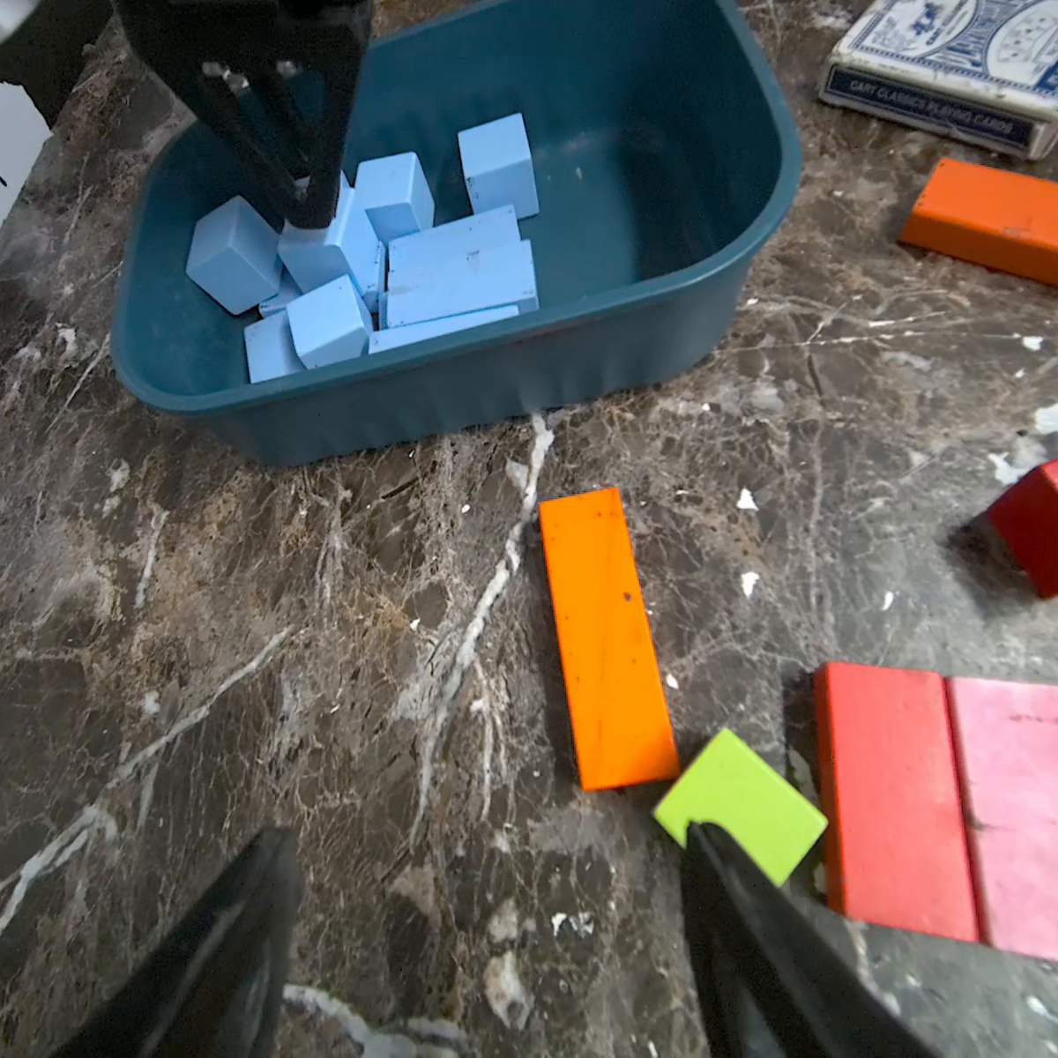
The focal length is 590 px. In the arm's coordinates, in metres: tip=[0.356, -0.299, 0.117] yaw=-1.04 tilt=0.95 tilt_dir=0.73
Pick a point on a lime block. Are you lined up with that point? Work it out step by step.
Lime block: pixel (742, 808)
Going straight down, the gripper lands at: (564, 835)
Offset right in the image ≈ 0.049 m
Offset up in the image ≈ 0.006 m
Image right, in the arm's axes = (cos(yaw), sin(yaw)) = (cos(-1.04), sin(-1.04)) = (0.506, -0.862)
Image up, in the arm's axes = (-sin(yaw), cos(yaw)) = (0.862, 0.506)
Move = offset right × image right + offset up × image up = 0.049 × (0.506, -0.862) + 0.006 × (0.862, 0.506) = (0.030, -0.039) m
Goal = tip + move = (0.356, -0.299) + (0.030, -0.039) = (0.386, -0.338) m
Length of the move = √(0.030² + (-0.039)²) = 0.049 m
Lined up (within 0.02 m)? 0.049 ≥ 0.02, so no
